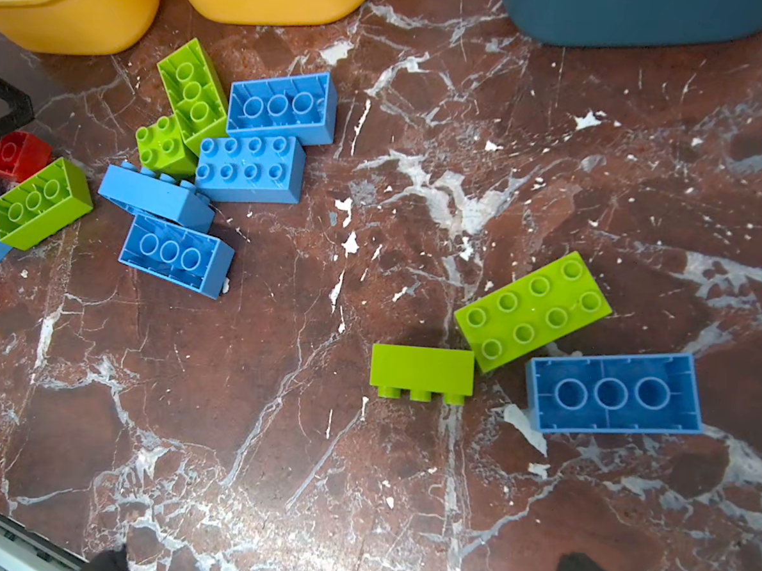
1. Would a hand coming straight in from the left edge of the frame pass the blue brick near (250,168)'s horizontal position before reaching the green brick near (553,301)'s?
Yes.
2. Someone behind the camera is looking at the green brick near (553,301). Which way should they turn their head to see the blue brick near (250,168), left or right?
Left.
